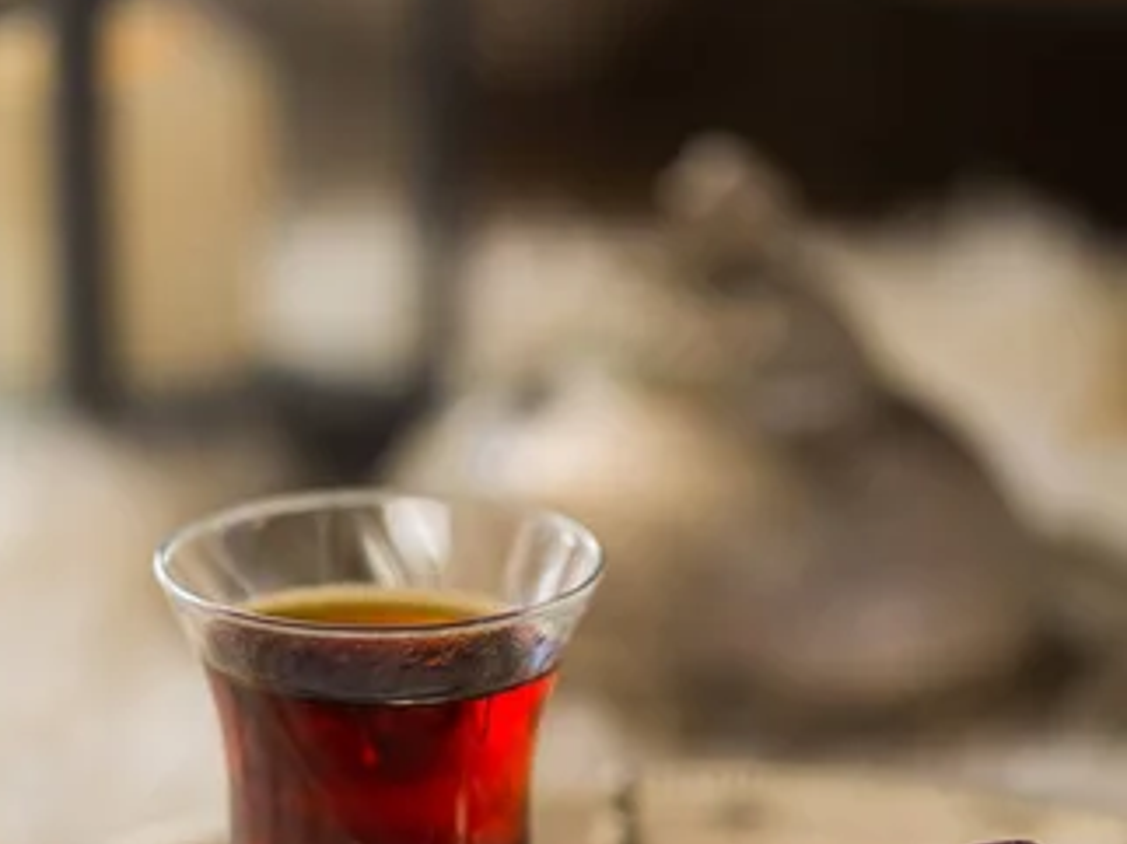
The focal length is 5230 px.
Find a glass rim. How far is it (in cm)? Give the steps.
Pixel: (348, 506)
Endpoints: (155, 562), (603, 562)
Span in the image = 603 - 155 = 448 px
Actual span ≈ 6.5 cm
Depth = focal length · actual span / span in the image = 5230 · 6.5 / 448 = 75.9 cm
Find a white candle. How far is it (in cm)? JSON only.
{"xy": [152, 190], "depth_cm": 119.8}
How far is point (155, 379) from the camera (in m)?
1.20
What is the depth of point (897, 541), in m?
1.07
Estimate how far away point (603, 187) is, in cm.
161.2
